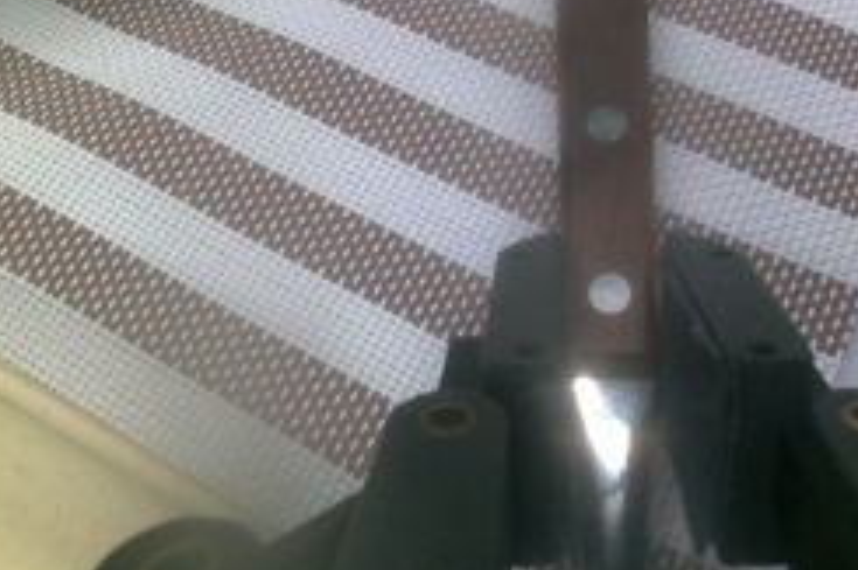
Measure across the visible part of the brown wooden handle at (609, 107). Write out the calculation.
True span ≈ 1.1 cm
Edge pixels: (563, 109), (650, 107)
Span in pixels = √((650 - 563)² + (109 - 107)²) = 87 px
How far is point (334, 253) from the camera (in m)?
0.118
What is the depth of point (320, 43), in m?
0.133
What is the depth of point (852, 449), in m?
0.062
